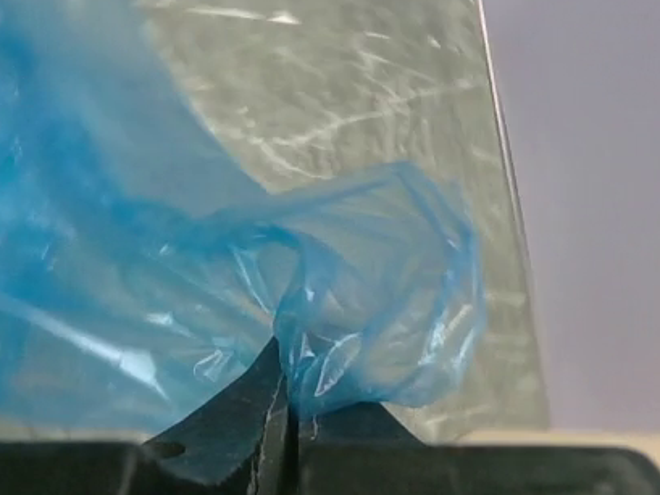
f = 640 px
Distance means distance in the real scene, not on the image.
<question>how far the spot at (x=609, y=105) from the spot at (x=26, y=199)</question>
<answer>~22.3 inches</answer>
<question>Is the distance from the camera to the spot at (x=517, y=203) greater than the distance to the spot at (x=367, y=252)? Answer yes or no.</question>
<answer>yes</answer>
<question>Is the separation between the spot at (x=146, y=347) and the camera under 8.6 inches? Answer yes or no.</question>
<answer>no</answer>
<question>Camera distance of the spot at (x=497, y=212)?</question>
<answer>Depth: 24.9 inches.</answer>
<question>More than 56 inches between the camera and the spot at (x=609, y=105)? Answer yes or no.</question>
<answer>no</answer>
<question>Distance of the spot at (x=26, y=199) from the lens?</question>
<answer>The depth is 12.6 inches.</answer>
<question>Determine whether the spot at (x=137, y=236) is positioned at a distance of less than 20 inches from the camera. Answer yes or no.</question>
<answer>yes</answer>
